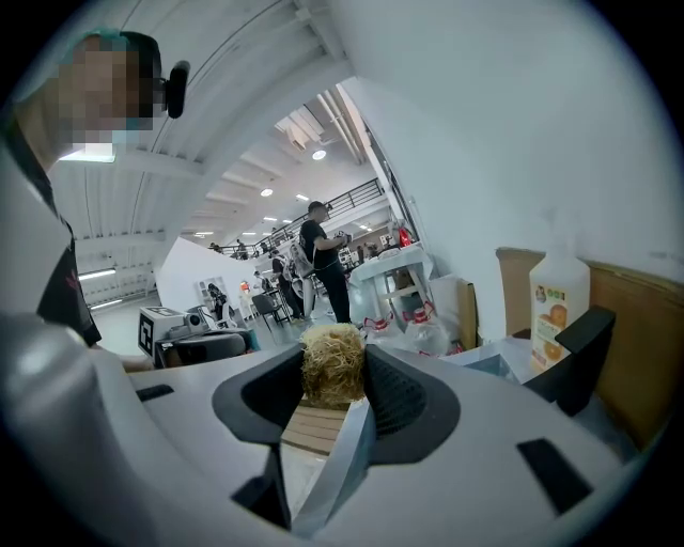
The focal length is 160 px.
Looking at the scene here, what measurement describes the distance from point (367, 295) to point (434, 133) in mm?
1279

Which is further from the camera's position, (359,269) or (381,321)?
(359,269)

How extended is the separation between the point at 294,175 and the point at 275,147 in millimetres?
1370

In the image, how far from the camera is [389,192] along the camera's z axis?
17.929 feet

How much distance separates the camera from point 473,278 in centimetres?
74.6

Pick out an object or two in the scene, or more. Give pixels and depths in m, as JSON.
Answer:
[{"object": "scrubber", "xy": [333, 365], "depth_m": 0.095}]

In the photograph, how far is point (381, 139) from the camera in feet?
5.841

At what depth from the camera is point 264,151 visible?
4.354 meters

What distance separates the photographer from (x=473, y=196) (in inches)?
19.10

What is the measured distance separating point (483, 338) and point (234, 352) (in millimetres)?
1149

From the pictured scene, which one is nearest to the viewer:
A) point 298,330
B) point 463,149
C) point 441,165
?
point 463,149

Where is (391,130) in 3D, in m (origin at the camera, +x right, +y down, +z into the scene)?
(0.450, -1.204, 1.146)

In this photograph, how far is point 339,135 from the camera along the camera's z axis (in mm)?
4678

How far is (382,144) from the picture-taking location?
193.2cm

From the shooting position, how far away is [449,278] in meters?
1.003

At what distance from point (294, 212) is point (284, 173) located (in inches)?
63.44

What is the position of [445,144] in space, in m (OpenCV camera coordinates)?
(0.436, -0.512, 0.511)

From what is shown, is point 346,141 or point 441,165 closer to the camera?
point 441,165
